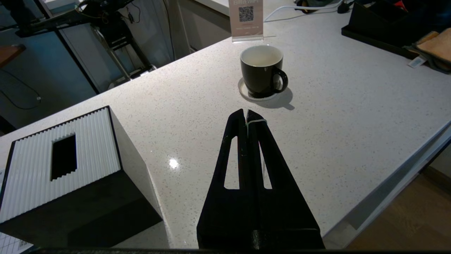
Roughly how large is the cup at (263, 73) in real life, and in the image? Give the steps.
Real span ≈ 11.7 cm
Edge pixels: (259, 45), (268, 96)
Span in pixels = sqrt((268 - 259)^2 + (96 - 45)^2) = 52 px
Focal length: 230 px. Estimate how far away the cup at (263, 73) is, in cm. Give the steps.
Distance = focal length * real span / span in pixels = 230 * 11.7 / 52 = 51.8 cm
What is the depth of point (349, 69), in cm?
57.5
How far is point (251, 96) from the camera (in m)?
0.55
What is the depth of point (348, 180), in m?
0.39
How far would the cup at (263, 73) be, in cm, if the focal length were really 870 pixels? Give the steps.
Distance = focal length * real span / span in pixels = 870 * 11.7 / 52 = 195.8 cm
